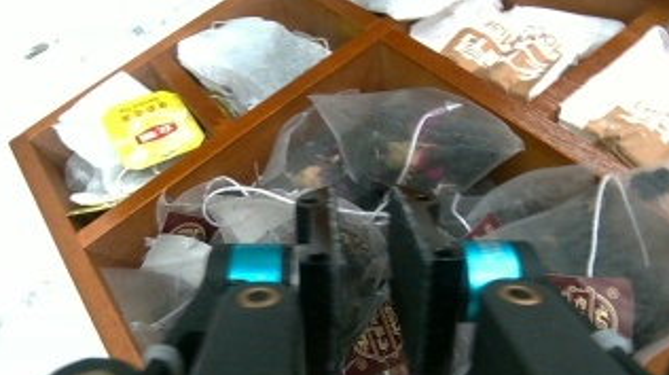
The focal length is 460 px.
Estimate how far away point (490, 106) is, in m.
0.13
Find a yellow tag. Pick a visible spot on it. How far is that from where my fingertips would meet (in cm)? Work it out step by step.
Where the fingertips would meet: at (362, 278), depth ≈ 11.2 cm
Yellow tag: at (153, 128), depth ≈ 15.8 cm
Forward = object depth - fingertip depth = 15.8 - 11.2 = 4.6 cm
Right of the fingertips ≈ -6.8 cm
Down from the fingertips ≈ -4.9 cm
Total distance = sqrt(forward^2 + right^2 + down^2) = sqrt(4.6^2 + (-6.8)^2 + (-4.9)^2) = 9.6 cm
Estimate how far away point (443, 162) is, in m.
0.13
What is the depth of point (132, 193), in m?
0.14
